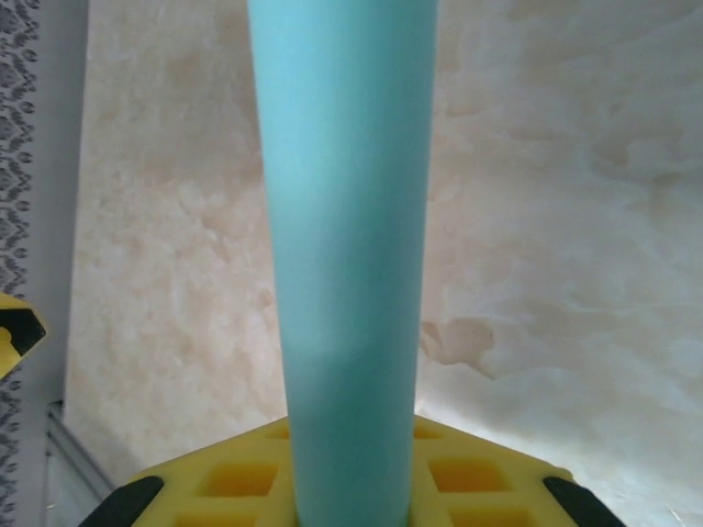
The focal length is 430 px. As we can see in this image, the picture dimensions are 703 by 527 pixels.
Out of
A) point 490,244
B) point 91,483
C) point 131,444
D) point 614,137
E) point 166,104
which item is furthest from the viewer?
point 91,483

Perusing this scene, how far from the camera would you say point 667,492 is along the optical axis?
0.548ft

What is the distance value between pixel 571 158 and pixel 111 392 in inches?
19.83

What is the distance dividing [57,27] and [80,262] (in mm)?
285

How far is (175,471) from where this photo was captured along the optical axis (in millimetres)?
66

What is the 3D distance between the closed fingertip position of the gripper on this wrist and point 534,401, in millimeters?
136

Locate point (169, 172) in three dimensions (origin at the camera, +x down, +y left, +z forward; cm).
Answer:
(-8.7, 16.7, 39.4)

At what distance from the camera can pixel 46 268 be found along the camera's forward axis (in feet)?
1.832

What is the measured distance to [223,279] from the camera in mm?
345

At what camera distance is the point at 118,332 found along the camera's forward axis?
0.466 metres

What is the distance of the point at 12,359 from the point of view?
186mm

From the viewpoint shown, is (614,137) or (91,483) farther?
(91,483)

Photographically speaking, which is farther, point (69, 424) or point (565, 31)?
point (69, 424)

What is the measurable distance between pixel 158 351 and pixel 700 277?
409 mm

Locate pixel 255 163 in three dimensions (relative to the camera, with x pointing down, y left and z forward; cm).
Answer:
(-7.7, 7.1, 31.8)

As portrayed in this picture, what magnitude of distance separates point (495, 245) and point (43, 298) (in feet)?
1.954

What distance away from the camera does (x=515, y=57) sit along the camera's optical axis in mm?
200

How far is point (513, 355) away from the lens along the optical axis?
0.668ft

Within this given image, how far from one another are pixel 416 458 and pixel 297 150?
5.5cm

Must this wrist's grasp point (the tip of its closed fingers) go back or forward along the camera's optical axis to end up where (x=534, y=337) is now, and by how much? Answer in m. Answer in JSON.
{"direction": "forward", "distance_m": 0.104}

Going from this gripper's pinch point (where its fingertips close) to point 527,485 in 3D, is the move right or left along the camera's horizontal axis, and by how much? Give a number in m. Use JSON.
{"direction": "right", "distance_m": 0.025}

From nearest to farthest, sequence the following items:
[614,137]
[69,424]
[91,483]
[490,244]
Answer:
[614,137], [490,244], [91,483], [69,424]

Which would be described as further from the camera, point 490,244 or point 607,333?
point 490,244

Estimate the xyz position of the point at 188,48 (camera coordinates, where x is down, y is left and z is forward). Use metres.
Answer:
(-0.190, 0.141, 0.370)

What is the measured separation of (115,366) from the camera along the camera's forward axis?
1.544ft

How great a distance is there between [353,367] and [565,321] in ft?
0.574

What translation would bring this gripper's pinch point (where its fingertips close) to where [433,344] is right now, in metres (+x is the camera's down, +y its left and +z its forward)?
(0.005, -0.043, 0.136)
